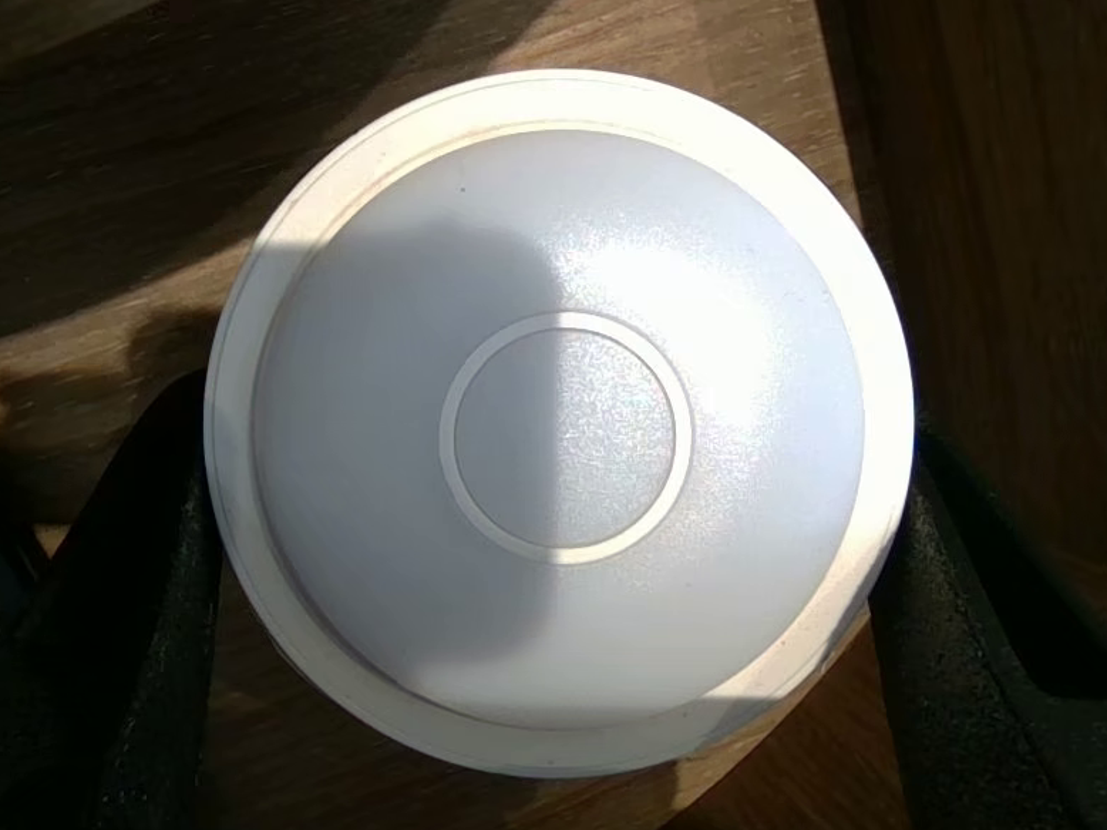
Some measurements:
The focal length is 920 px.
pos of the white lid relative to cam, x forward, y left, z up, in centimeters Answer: (8.8, -0.9, 0.3)
